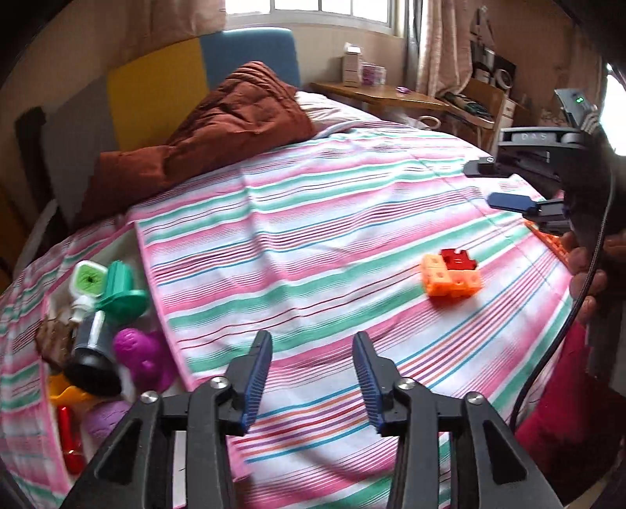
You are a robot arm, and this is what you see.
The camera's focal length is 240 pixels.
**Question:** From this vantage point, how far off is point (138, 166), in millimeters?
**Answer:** Somewhere near 284mm.

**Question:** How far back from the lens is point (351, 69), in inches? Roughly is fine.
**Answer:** Estimated at 31in.

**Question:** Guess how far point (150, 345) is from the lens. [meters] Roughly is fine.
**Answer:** Maybe 0.15m.

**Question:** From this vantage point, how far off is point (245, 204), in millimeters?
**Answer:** Point (245, 204) sits about 299mm away.

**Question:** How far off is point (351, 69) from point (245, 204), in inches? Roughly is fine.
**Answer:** Around 40in, point to point.

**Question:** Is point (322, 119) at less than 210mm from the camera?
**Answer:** nope

